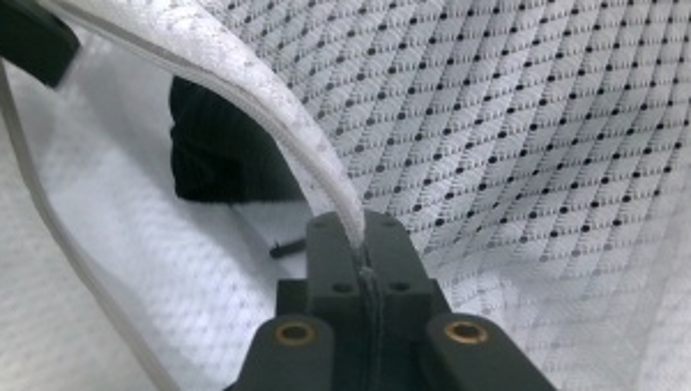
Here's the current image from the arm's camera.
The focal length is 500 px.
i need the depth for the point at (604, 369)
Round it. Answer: The point at (604, 369) has a depth from the camera of 17cm.
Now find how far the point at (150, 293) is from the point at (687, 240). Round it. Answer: The estimated distance from the point at (150, 293) to the point at (687, 240) is 19cm.
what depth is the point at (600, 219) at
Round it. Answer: From the viewpoint of this photo, the point at (600, 219) is 18cm away.
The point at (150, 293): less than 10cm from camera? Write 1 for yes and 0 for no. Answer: 0
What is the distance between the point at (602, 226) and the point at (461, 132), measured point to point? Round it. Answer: The real-world distance between the point at (602, 226) and the point at (461, 132) is approximately 6cm.
